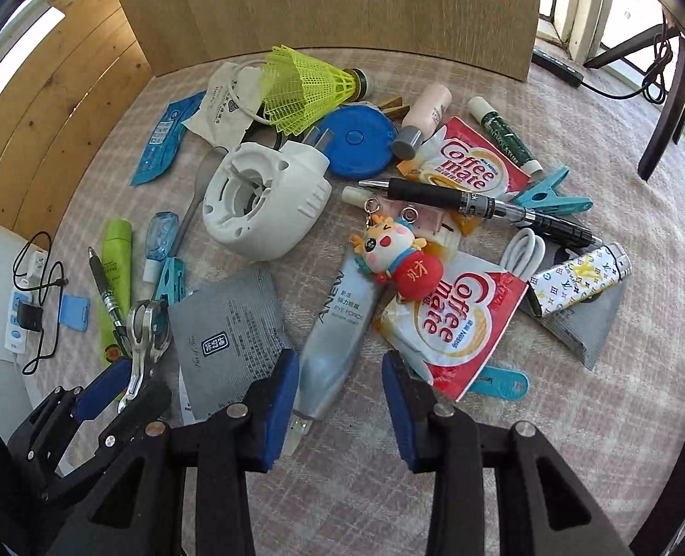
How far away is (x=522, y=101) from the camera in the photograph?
158 mm

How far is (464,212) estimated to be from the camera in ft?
0.461

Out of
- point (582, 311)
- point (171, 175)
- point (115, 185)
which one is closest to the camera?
point (582, 311)

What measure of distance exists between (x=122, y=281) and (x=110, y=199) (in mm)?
151

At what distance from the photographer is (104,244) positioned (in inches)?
7.98

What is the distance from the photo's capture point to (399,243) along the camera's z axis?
136 millimetres

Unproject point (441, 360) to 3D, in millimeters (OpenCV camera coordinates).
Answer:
(46, 38, 122)

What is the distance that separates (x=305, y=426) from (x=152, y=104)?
1.451ft

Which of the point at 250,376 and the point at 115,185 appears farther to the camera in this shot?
the point at 115,185

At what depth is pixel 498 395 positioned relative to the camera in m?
0.118

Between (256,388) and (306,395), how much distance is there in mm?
53

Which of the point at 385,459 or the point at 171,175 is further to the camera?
the point at 171,175

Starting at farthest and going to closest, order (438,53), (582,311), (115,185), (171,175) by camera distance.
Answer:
1. (115,185)
2. (171,175)
3. (438,53)
4. (582,311)

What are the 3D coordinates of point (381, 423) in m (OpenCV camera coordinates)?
(0.020, 0.073, 0.128)

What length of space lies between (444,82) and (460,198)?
0.402ft

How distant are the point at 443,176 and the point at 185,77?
373 millimetres

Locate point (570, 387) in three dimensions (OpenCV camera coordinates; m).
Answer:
(0.124, 0.058, 0.107)

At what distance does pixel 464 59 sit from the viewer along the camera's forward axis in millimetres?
170

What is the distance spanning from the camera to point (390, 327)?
0.135m

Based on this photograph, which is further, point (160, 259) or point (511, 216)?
point (160, 259)

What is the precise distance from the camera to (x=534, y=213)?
5.20 inches

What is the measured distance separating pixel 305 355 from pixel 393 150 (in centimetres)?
13.1

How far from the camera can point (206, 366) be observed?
0.487 ft
